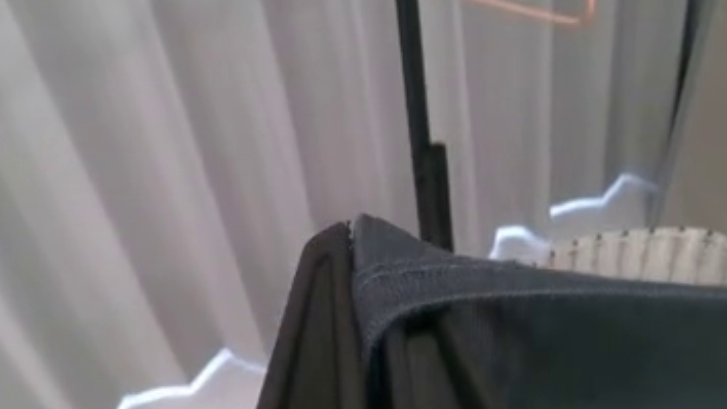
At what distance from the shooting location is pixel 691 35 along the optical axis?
1584mm

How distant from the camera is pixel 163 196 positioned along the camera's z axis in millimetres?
1261

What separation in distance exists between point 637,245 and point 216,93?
0.749m

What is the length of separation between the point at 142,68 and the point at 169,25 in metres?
0.086

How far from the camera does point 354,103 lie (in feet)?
4.494

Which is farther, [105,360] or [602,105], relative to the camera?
[602,105]

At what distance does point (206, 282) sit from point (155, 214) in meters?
0.204

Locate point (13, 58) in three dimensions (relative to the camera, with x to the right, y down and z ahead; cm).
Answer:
(-55.4, -23.2, 102.8)

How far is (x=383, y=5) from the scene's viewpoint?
1.310m

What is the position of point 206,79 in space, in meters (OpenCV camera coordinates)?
(-0.282, -0.223, 1.198)

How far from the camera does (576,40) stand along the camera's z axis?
158.1 cm

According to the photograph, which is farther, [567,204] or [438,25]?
[567,204]

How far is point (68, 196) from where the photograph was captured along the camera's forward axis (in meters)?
1.168

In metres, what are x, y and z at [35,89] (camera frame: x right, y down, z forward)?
(-0.536, -0.189, 1.063)

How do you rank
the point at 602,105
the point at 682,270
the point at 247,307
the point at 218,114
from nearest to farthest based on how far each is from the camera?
1. the point at 682,270
2. the point at 218,114
3. the point at 247,307
4. the point at 602,105

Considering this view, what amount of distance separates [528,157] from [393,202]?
14.79 inches

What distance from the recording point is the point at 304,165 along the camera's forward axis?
4.454 feet

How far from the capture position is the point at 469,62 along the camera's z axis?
1.467 meters

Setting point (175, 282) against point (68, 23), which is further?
point (175, 282)

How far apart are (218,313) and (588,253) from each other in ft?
2.617

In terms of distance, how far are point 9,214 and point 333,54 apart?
0.668 meters

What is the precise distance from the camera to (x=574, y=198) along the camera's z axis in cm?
186.6

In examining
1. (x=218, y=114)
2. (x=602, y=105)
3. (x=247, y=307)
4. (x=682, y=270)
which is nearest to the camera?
(x=682, y=270)
